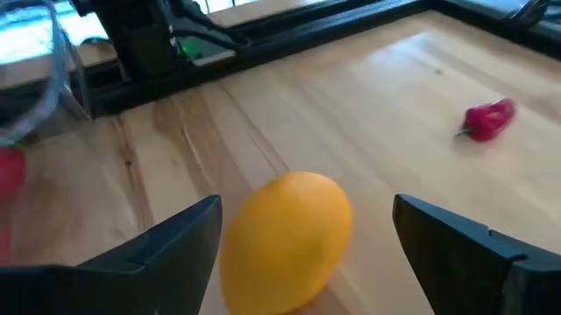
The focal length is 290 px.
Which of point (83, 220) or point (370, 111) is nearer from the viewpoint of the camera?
point (83, 220)

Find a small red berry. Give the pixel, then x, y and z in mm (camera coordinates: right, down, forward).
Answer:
[488,120], at (154, -29, 216)

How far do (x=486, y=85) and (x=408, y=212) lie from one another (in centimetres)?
25.2

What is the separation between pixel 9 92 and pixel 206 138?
21.5 cm

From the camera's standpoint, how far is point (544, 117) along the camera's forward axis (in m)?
0.24

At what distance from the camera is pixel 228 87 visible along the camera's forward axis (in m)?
0.29

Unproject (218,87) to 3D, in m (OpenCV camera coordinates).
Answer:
(-0.070, -0.073, 0.295)

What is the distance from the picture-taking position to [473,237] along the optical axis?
7.1cm

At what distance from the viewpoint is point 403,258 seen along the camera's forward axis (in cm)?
16.7

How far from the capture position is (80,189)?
0.699 feet

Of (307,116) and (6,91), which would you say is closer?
(307,116)

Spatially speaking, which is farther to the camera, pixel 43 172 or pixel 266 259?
pixel 43 172

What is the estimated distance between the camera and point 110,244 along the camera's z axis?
181mm

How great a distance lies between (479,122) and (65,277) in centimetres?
25.6

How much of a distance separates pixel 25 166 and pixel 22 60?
8.17 inches

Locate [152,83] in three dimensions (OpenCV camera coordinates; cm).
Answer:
(-12.9, -7.2, 27.3)

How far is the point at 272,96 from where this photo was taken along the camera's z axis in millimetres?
279

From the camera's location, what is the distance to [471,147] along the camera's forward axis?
222mm
